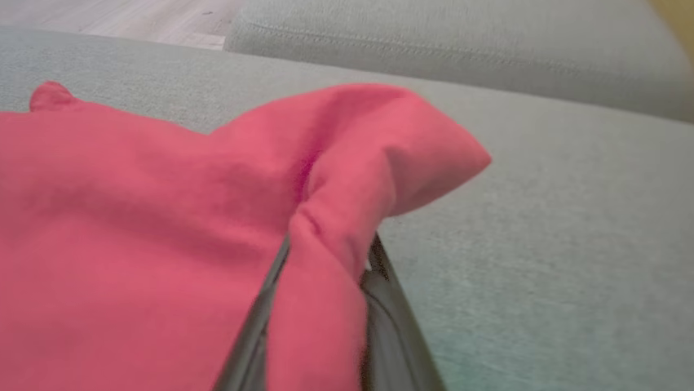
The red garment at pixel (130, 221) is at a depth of 121 millimetres.
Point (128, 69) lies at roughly 291 millimetres from the camera.
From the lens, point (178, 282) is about 114 millimetres away.
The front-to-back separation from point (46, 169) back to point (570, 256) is 47 millimetres.
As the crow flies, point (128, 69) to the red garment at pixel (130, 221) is 221 millimetres.
